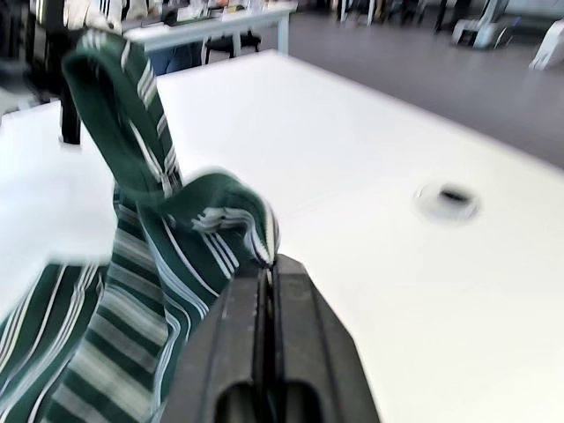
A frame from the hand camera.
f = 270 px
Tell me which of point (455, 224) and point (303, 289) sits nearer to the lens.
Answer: The nearer one is point (303, 289).
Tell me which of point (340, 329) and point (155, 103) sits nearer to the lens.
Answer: The nearer one is point (340, 329).
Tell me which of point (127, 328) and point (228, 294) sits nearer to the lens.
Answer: The nearer one is point (228, 294).
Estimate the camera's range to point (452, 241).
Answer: Depth: 242mm.
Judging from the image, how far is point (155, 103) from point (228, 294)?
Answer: Close to 98mm.
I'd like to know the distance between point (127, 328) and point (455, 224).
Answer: Around 291mm.
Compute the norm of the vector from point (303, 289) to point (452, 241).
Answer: Around 227mm, point to point.
